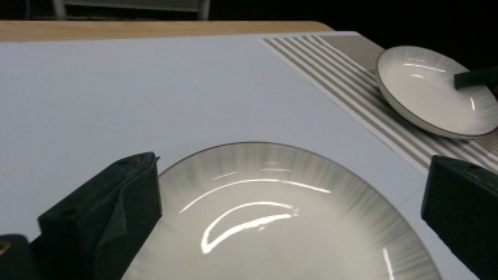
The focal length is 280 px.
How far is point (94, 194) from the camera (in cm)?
6.3
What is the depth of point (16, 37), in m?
0.311
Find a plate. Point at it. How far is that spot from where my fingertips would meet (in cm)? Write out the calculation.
Where the fingertips would meet: pixel (286, 170), depth ≈ 11.4 cm
Plate: pixel (456, 115), depth ≈ 40.5 cm
Forward = object depth - fingertip depth = 40.5 - 11.4 = 29.1 cm
Right of the fingertips ≈ 27.1 cm
Down from the fingertips ≈ -6.0 cm
Total distance = √(forward² + right² + down²) = √(29.1² + 27.1² + (-6.0)²) = 40.2 cm
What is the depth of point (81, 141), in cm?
22.2
